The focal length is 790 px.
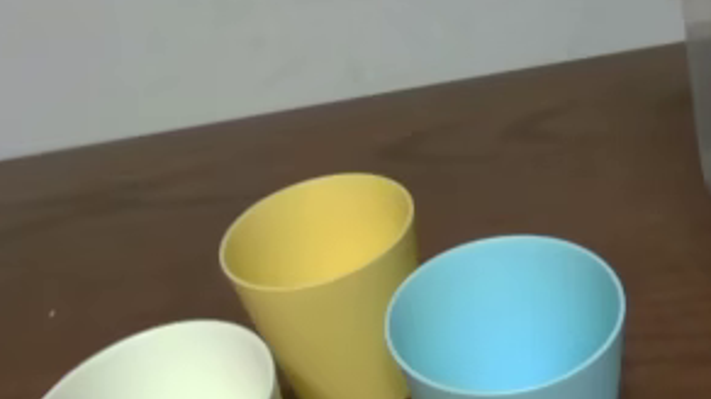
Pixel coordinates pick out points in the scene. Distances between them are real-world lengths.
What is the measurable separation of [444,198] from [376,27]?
17.1 cm

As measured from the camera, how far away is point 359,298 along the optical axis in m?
0.29

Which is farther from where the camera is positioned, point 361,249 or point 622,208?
point 622,208

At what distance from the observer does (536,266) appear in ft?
0.90

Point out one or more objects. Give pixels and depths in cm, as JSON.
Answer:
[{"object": "blue cup", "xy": [507, 366], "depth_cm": 29.7}]

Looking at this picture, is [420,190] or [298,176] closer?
[420,190]

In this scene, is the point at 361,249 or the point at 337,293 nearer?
the point at 337,293

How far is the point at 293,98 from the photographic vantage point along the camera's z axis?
60.8 centimetres

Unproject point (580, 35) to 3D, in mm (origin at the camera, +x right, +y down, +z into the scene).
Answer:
(167, -123, 569)

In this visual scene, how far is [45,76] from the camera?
1.999ft

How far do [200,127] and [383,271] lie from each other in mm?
359

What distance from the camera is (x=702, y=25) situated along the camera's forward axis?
0.34 m

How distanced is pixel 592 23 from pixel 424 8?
0.12m

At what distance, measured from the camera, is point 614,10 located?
557mm

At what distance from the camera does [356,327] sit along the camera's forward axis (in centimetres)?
30.1

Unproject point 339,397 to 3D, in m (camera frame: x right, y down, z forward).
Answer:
(-0.005, 0.079, 0.323)

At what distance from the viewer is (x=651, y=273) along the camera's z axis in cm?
36.6

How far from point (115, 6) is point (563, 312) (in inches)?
16.64
